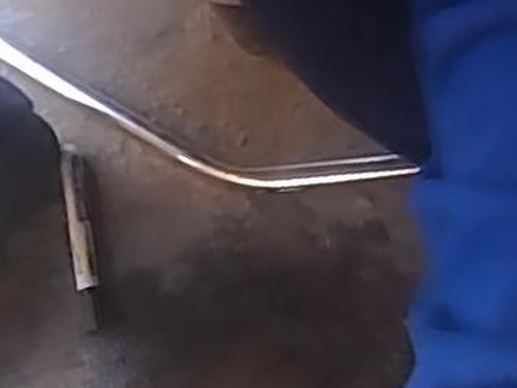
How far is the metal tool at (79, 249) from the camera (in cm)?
63.8
